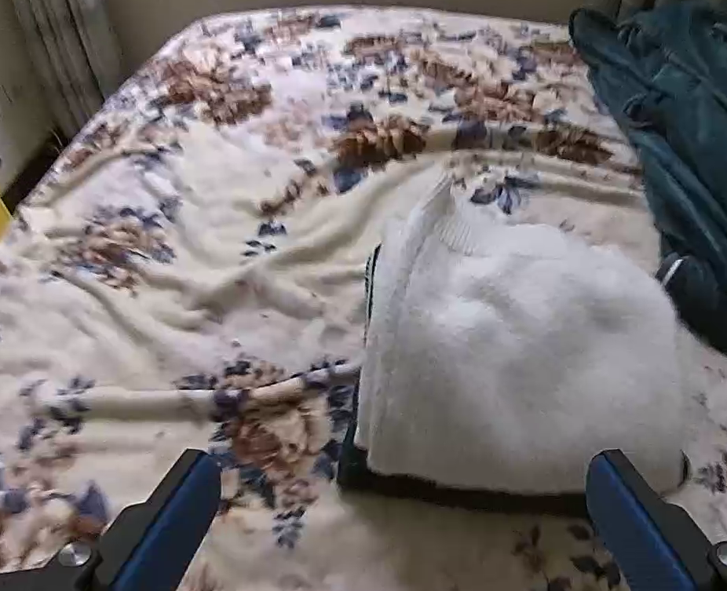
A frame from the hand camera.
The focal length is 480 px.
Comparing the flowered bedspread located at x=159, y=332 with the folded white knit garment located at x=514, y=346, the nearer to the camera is the folded white knit garment.
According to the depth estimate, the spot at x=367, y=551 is 0.356 meters from the camera.
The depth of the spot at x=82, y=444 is 0.414 meters.
